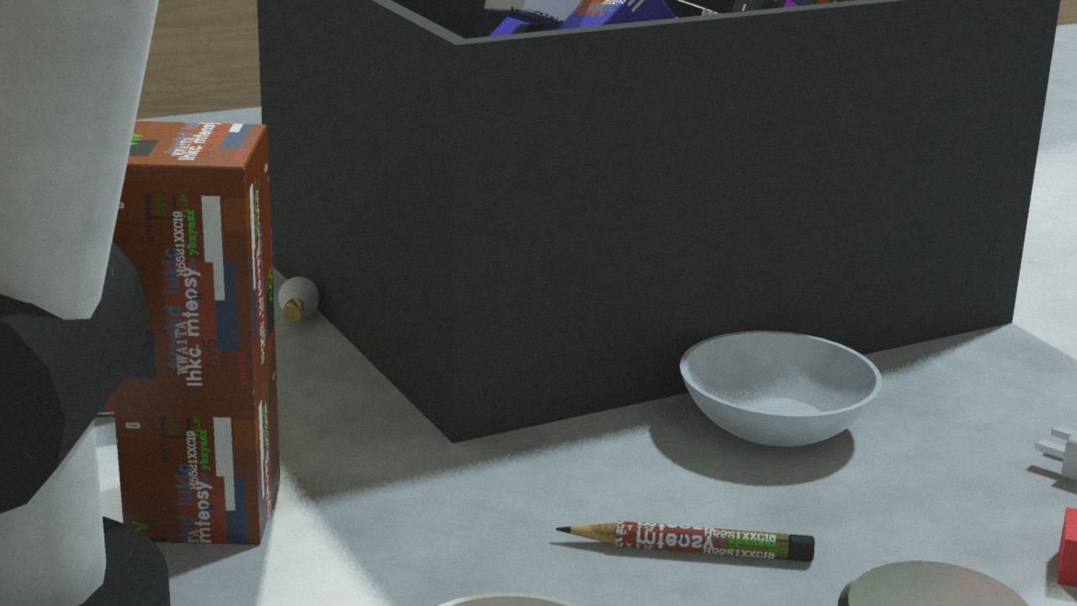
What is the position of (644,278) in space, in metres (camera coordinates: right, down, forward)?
(0.059, -0.014, 0.925)

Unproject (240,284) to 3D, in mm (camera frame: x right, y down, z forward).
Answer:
(-134, -8, 749)

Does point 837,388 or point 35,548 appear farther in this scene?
point 837,388

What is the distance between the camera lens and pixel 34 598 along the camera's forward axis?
2.205 ft

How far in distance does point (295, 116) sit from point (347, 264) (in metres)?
0.11

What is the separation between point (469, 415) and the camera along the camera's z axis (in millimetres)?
902

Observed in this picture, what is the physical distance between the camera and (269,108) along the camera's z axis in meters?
1.09

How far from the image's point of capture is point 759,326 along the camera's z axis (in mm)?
978

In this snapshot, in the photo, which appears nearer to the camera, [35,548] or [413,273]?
[35,548]

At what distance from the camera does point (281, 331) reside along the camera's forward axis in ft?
3.40

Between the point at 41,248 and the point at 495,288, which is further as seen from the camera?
the point at 495,288

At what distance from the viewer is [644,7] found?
981mm

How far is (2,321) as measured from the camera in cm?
60.2

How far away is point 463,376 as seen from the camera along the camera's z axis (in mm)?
891

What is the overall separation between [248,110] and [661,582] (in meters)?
0.82

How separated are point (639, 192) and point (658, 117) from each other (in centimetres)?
4.2

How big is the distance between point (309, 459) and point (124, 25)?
34.4 cm
